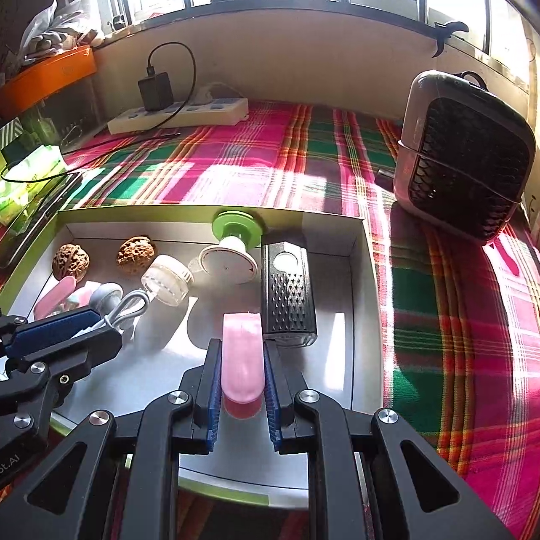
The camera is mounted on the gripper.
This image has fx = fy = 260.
**Question:** Is the pink oblong case's width under 0.7 centimetres?
**Answer:** no

